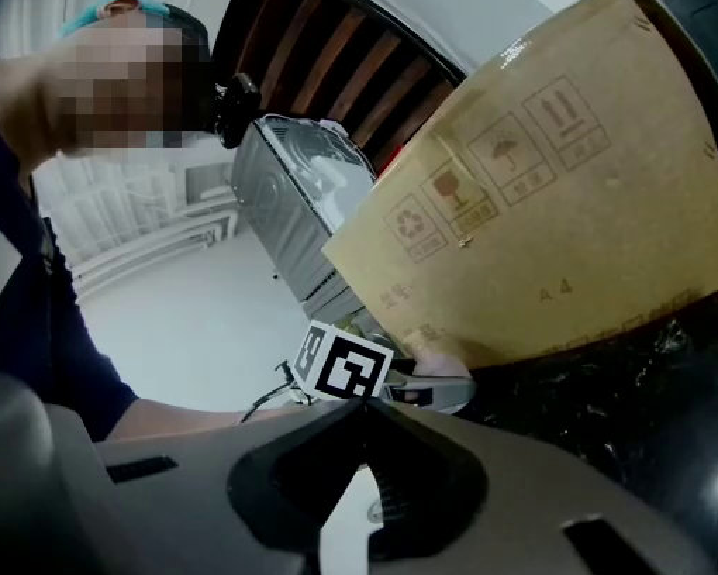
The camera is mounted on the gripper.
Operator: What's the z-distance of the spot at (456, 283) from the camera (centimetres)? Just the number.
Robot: 23.9
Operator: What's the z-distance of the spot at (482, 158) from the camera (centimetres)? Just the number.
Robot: 15.9
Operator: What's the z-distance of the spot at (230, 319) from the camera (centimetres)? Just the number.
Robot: 211.6
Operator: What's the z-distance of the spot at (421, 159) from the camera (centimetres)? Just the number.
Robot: 19.0
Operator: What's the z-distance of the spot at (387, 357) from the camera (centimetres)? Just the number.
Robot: 19.2
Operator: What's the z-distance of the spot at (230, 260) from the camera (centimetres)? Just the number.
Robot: 234.5
